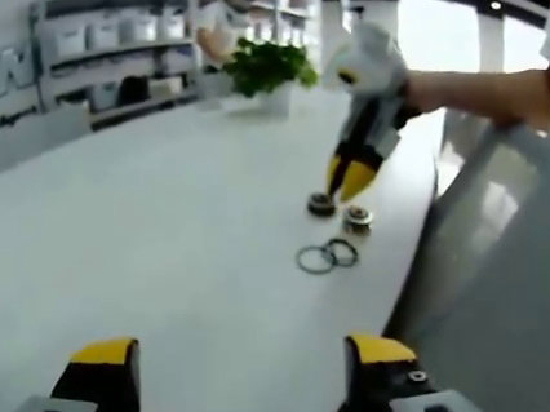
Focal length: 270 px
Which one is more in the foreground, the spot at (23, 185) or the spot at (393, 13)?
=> Should be the spot at (23, 185).
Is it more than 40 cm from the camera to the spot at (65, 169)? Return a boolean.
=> True
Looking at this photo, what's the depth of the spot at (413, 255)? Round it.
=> Roughly 31 cm from the viewpoint.
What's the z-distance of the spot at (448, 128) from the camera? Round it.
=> Around 95 cm.
